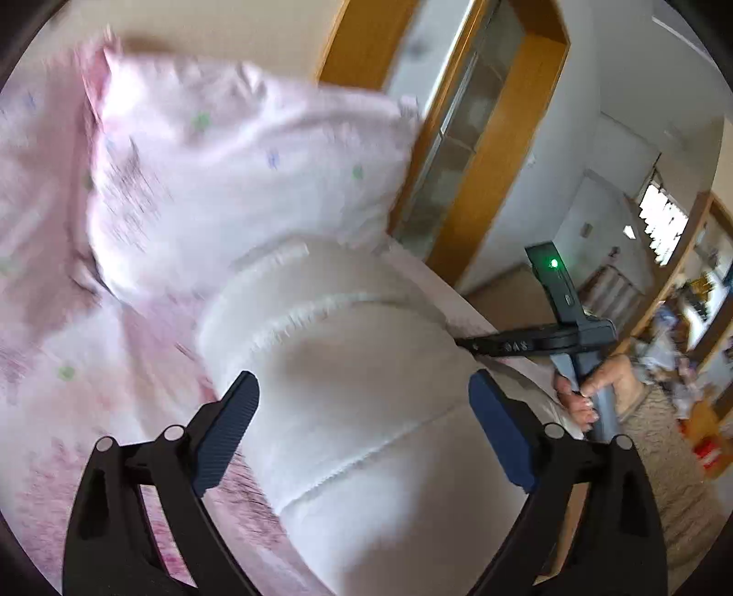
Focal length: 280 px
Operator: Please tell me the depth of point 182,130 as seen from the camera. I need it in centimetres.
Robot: 22.1 centimetres.
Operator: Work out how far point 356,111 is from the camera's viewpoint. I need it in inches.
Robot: 12.7 inches.
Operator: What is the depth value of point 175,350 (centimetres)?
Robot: 24.5 centimetres.
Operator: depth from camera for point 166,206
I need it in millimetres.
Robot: 252 millimetres.
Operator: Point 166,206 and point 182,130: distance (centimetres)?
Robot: 8.9 centimetres.
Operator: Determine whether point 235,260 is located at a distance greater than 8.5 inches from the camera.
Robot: Yes.
